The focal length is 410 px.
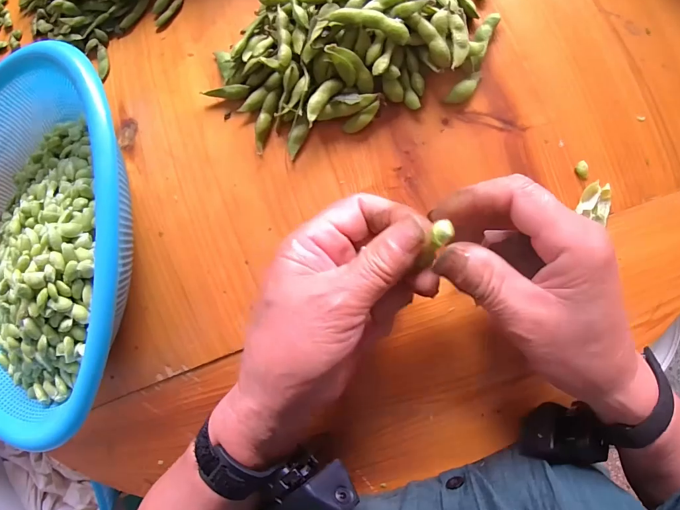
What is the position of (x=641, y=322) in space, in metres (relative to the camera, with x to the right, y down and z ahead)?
(0.217, 0.045, 0.233)

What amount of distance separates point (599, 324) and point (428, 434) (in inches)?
6.05

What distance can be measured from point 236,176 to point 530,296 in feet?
0.67

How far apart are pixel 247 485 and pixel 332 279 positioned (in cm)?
12.3

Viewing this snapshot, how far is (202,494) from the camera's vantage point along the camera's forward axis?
0.20 m

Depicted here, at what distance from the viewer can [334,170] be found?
0.864 ft

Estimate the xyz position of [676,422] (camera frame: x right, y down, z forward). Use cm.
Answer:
(19.7, 9.7, 16.4)

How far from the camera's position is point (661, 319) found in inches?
9.13

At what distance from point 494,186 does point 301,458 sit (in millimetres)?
182

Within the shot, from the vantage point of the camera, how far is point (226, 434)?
0.19m

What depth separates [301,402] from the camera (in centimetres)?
18.6

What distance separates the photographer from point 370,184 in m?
0.26

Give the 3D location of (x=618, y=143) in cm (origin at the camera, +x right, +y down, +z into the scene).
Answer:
(19.3, -8.8, 23.5)

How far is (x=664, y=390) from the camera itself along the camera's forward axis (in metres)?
0.17

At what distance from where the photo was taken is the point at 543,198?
163 millimetres

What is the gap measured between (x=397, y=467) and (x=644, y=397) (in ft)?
0.59

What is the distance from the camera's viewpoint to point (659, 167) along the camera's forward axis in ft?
0.75

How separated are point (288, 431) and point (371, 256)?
100 millimetres
